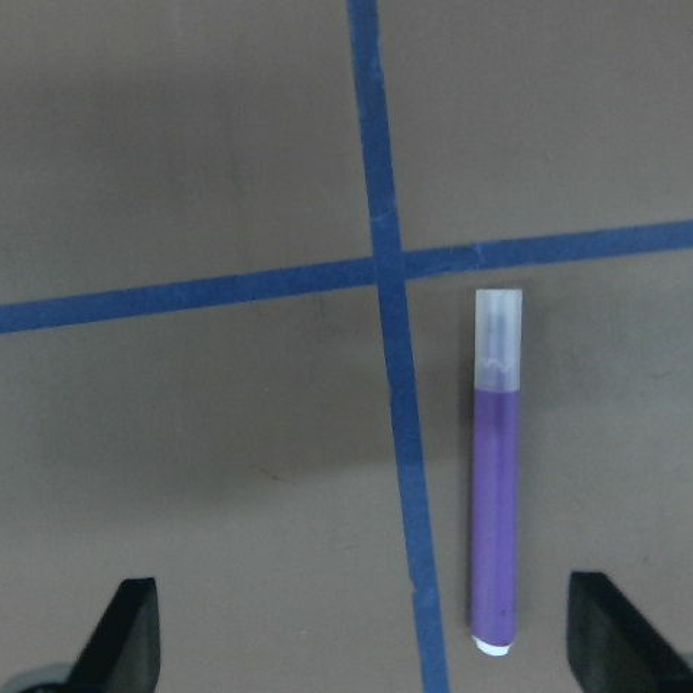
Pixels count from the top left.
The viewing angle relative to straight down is 7°.
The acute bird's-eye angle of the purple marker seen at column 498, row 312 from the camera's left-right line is 89°.
